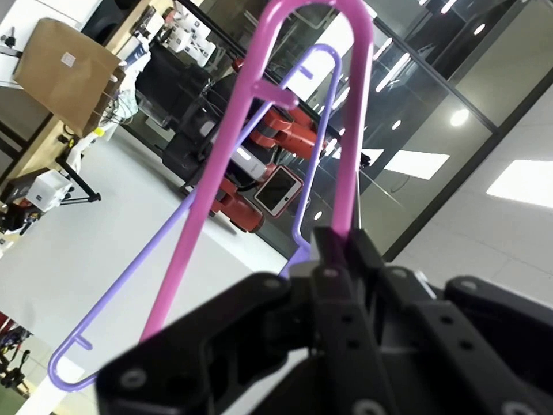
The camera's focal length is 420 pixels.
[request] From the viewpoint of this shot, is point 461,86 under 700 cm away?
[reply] yes
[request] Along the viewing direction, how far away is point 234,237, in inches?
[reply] 101.8 in or so.
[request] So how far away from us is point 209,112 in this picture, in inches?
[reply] I'd estimate 93.5 in.
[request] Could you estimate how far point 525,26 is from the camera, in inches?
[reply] It's roughly 129.4 in from the lens.
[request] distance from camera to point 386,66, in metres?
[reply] 3.751 m, roughly.
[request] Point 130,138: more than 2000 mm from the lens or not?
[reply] yes
